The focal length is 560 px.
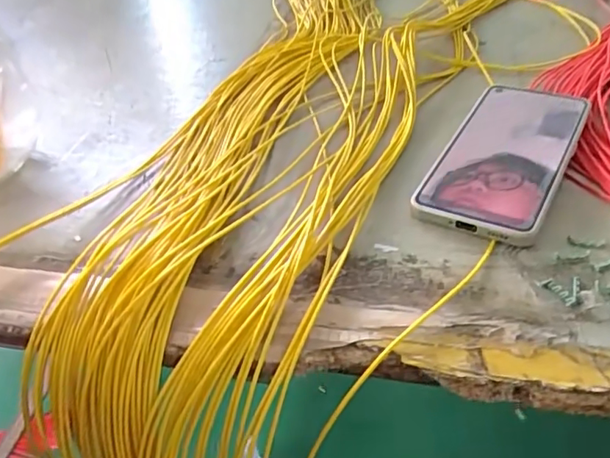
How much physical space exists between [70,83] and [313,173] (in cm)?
31.8

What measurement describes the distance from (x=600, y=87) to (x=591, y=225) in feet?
0.513

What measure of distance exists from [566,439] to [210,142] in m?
0.887

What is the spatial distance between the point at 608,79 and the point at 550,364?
0.277 m

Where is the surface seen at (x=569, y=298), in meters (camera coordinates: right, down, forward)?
(0.136, 0.036, 0.284)

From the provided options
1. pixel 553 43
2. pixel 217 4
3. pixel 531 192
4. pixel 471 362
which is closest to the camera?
pixel 471 362

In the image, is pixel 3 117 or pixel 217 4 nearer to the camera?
pixel 3 117

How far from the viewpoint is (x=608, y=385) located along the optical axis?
0.246 metres

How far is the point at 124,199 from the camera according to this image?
37.0cm

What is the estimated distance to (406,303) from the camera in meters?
0.290

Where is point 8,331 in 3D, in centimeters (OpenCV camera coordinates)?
(-15.2, 5.3, 29.0)

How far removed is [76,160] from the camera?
0.418m

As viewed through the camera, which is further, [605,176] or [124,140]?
[124,140]

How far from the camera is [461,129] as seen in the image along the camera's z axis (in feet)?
1.284

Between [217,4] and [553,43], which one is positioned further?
[217,4]

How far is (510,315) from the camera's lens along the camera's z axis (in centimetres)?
28.0

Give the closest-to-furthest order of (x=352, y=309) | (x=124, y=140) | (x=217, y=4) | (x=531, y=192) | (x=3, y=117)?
(x=352, y=309), (x=531, y=192), (x=3, y=117), (x=124, y=140), (x=217, y=4)

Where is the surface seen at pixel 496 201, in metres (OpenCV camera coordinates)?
(0.114, -0.017, 0.331)

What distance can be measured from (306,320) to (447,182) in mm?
138

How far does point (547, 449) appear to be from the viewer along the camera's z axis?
975 millimetres

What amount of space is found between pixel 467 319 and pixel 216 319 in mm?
125

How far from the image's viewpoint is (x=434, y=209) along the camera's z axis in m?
0.335

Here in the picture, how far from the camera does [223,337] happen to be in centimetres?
27.0
